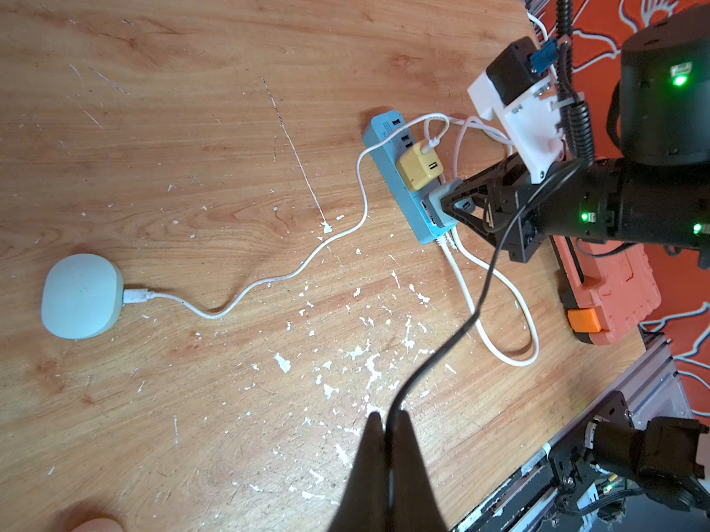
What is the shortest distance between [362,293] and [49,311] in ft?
0.824

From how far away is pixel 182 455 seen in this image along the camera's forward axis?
0.880 ft

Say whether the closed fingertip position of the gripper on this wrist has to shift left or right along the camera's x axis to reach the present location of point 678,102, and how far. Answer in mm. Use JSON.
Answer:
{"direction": "right", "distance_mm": 153}

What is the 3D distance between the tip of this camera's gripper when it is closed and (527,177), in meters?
0.213

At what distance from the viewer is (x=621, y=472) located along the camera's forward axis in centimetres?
38.0

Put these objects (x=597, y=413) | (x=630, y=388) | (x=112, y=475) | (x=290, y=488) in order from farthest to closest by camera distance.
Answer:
(x=630, y=388)
(x=597, y=413)
(x=290, y=488)
(x=112, y=475)

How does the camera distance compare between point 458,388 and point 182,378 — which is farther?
point 458,388

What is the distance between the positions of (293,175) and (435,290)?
216mm

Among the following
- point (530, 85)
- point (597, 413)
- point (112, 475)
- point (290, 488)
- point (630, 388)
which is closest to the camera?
point (530, 85)

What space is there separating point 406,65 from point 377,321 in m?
0.354

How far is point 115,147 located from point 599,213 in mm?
405

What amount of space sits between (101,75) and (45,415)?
0.271 m

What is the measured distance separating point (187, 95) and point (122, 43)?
6.6 cm

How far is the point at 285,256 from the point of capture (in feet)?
1.064

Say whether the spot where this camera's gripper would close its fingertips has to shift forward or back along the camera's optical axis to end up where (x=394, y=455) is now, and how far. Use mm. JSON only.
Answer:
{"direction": "back", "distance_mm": 21}

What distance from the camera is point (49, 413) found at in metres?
0.249

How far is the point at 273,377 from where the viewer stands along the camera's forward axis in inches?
11.83

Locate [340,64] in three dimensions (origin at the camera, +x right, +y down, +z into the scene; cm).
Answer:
(-1.8, -24.8, 39.1)

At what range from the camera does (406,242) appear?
14.88 inches

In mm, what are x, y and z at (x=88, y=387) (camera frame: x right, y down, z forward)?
(-204, 88, 258)

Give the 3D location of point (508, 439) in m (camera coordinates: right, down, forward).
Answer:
(0.204, 0.214, 0.379)

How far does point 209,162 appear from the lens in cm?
31.5

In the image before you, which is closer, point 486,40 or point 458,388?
point 458,388

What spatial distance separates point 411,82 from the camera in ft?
1.409

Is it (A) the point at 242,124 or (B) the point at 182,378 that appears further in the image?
(A) the point at 242,124

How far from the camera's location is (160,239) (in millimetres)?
290

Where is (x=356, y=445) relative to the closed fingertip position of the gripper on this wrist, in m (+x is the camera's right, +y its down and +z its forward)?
(-0.007, 0.125, 0.219)
